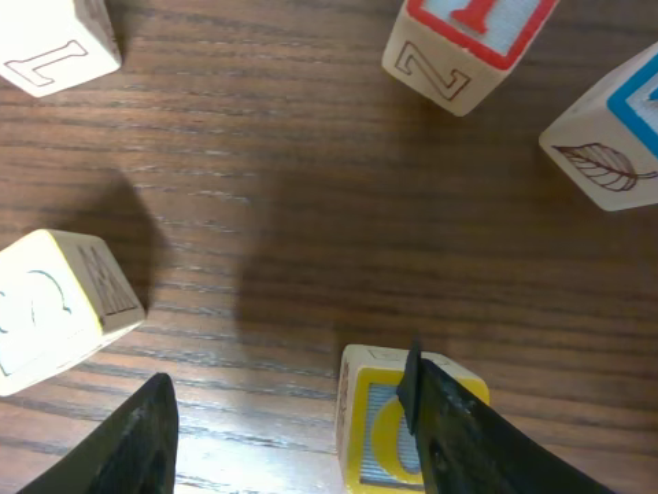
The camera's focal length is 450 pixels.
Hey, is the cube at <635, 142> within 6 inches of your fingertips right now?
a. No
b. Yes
b.
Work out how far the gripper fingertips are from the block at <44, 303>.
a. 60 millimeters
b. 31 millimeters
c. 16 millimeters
a.
